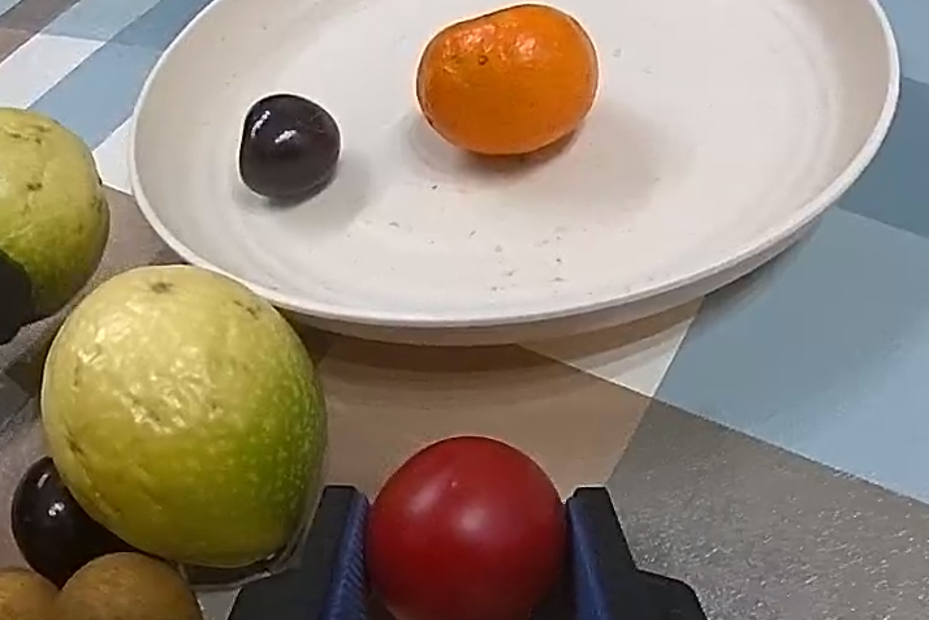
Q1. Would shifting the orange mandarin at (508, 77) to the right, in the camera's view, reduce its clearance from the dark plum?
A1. no

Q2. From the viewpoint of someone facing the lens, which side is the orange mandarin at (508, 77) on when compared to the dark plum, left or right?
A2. left

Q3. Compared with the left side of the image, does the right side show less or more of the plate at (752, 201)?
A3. more

